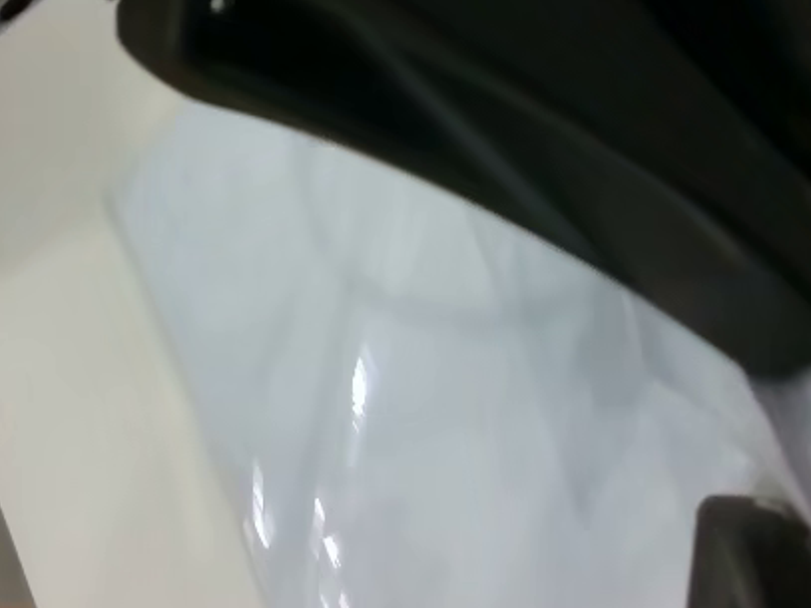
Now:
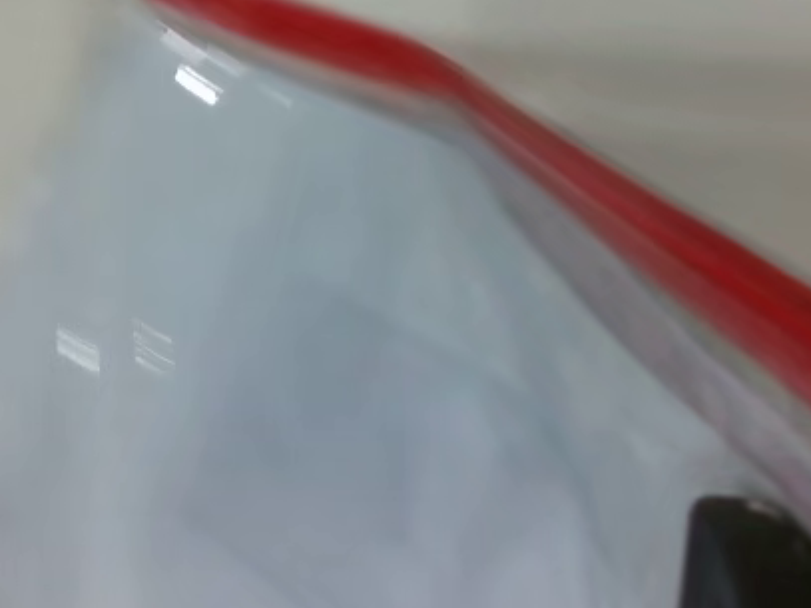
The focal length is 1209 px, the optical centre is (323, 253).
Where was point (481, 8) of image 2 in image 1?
out of view
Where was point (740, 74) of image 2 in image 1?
out of view
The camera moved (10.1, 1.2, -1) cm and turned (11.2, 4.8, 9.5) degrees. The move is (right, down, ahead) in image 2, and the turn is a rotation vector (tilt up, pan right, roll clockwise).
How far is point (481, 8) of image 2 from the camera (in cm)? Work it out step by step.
Same point in image 1: out of view, so can't triangulate
Depth ~ 24.5 cm
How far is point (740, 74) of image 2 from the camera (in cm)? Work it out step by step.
Same point in image 1: out of view, so can't triangulate
Depth ~ 20.6 cm
